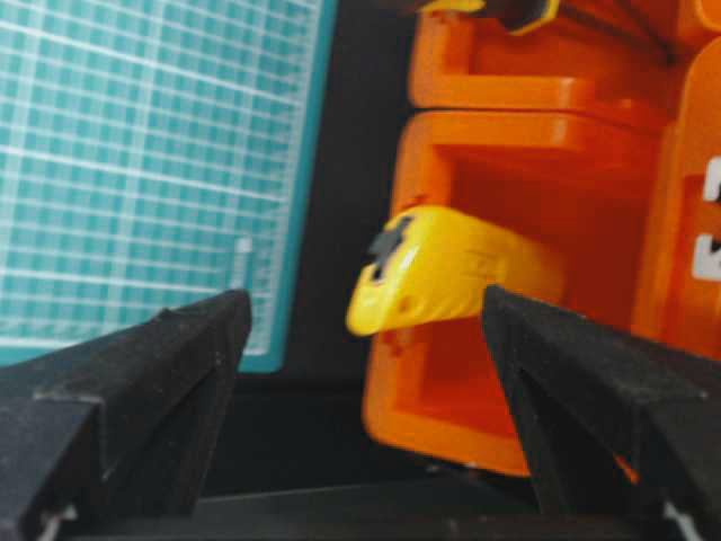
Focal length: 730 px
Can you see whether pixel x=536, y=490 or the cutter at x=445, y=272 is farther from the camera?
cutter at x=445, y=272

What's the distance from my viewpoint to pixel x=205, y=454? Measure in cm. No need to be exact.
13

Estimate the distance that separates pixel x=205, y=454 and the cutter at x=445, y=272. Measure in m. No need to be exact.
0.11

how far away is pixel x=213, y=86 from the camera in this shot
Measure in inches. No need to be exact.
13

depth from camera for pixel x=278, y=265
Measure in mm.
368

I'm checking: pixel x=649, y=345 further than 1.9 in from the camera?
yes

